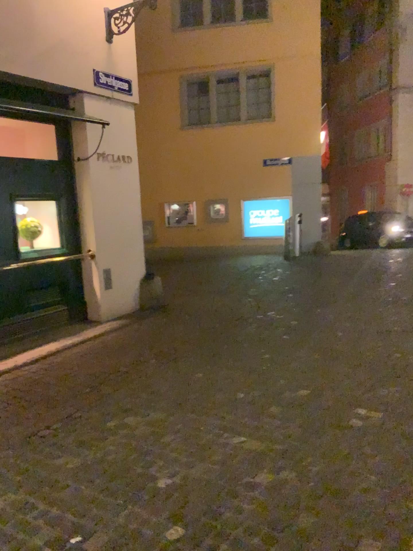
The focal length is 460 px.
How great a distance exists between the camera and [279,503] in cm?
233

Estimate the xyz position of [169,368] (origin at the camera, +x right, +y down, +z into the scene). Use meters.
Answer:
(-0.34, 0.95, 4.43)

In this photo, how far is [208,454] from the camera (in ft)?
9.26

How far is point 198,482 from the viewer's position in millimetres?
2547

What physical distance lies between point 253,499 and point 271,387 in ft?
4.80

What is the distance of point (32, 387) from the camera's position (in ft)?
13.6

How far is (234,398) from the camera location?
3.63 metres

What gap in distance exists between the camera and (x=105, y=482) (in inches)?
103

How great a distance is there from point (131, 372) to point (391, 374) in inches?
91.5

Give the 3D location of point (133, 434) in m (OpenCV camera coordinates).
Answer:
(-0.49, 1.13, 3.14)

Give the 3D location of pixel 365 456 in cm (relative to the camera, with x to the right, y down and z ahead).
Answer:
(94, 110, 270)

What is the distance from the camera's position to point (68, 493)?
2543mm

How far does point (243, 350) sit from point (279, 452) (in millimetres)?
2010

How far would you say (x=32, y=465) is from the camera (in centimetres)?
287

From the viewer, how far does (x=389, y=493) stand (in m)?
2.37
